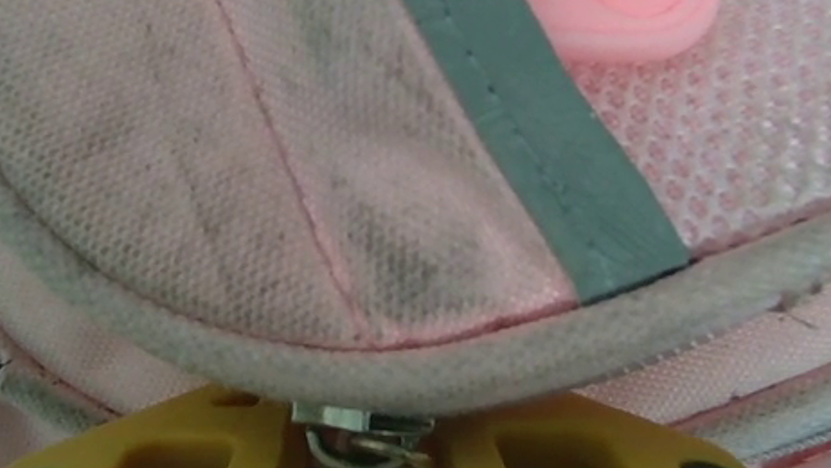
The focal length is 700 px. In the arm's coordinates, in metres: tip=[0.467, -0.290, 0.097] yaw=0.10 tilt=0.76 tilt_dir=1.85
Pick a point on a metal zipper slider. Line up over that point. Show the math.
Metal zipper slider: pixel (362, 445)
Where the gripper would land: (360, 386)
Gap right in the image ≈ 0.004 m
Gap up in the image ≈ -0.004 m
Image right, in the arm's axes = (cos(yaw), sin(yaw)) = (cos(0.10), sin(0.10)) = (0.995, 0.100)
Image up, in the arm's axes = (-sin(yaw), cos(yaw)) = (-0.100, 0.995)
Move = gap right · image right + gap up · image up = 0.004 · (0.995, 0.100) + (-0.004) · (-0.100, 0.995) = (0.004, -0.004) m
Goal = tip + move = (0.467, -0.290) + (0.004, -0.004) = (0.471, -0.294) m
Distance to move = √(0.004² + (-0.004)²) = 0.006 m
Lined up already (within 0.02 m)? 0.006 < 0.02, so yes
